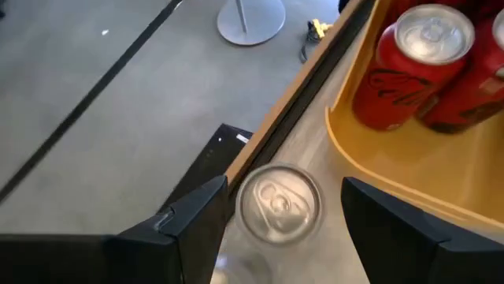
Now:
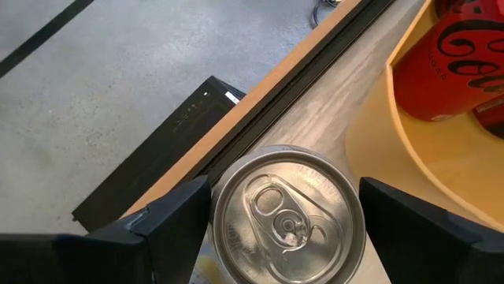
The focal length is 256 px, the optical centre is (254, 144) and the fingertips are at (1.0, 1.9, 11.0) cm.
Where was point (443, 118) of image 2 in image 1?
[395, 127]
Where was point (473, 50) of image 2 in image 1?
[384, 83]
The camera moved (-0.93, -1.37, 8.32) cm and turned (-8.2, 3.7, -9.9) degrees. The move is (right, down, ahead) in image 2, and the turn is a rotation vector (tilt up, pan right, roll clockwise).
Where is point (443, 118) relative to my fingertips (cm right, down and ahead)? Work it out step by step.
In image 1: (395, 127)
Lens distortion: small
Without the rotation = (395, 127) rotated by (8.2, -3.7, 9.9) degrees = (380, 114)
Disparity in x = 380 - 443 = -63 px
Pixels from centre = 380 - 254 = 126 px
Depth = (focal length * move right - pixels from centre * move ahead) / disparity = (256 * (-0.93) - 126 * 8.32) / (-63) = (-238.08 - 1048.32) / (-63) = -1286.4 / (-63) = 20.4 cm
Right of the camera ≈ 15.3 cm
Down from the camera ≈ -2.1 cm
From the fingertips = (right, down, depth) - fingertips = (15.3, -2.1, 20.4) - (1.0, 1.9, 11.0) = (14.3, -4.0, 9.4) cm
Between the fingers? no
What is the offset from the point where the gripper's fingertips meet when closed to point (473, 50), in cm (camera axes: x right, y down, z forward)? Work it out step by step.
In image 1: (384, 83)
Lens distortion: small
Without the rotation = (384, 83) rotated by (8.2, -3.7, 9.9) degrees = (380, 68)
Disparity in x = 380 - 473 = -93 px
Pixels from centre = 380 - 254 = 126 px
Depth = (focal length * move right - pixels from centre * move ahead) / disparity = (256 * (-0.93) - 126 * 8.32) / (-93) = (-238.08 - 1048.32) / (-93) = -1286.4 / (-93) = 13.8 cm
Right of the camera ≈ 12.0 cm
Down from the camera ≈ -5.2 cm
From the fingertips = (right, down, depth) - fingertips = (12.0, -5.2, 13.8) - (1.0, 1.9, 11.0) = (11.0, -7.1, 2.8) cm
Between the fingers? no
